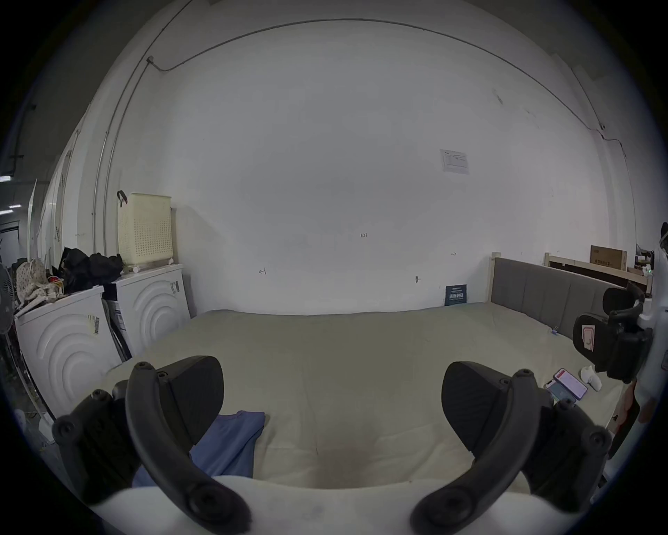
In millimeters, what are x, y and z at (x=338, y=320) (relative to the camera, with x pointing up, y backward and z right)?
(-286, -1065, 19)

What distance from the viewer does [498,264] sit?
1.027m

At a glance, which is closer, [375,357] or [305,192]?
[375,357]

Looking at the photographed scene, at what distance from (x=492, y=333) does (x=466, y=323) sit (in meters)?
0.165

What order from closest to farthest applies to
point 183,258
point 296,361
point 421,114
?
point 296,361 → point 421,114 → point 183,258

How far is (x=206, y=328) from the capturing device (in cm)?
90.2

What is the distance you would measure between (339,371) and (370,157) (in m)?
1.147

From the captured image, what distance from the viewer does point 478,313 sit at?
36.83 inches

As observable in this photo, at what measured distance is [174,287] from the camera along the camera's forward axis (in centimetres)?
100.9

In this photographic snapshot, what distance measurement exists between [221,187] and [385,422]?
58.12 inches

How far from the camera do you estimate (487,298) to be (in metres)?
1.184

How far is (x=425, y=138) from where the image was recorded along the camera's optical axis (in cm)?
104.3

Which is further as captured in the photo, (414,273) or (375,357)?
(414,273)

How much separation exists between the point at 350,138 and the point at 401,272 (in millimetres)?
901

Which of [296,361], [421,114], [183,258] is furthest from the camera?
[183,258]

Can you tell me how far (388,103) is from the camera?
100.4 cm

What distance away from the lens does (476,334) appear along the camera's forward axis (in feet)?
2.383

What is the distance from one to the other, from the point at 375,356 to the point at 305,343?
0.997ft

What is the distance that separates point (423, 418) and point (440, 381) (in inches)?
6.65

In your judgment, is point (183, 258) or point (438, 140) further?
point (183, 258)

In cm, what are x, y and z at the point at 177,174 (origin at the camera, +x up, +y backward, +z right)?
(72.7, -109.6, -120.9)

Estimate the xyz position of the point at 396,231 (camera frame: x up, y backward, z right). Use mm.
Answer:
(224, -1146, 375)

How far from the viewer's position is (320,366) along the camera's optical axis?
64.9 cm
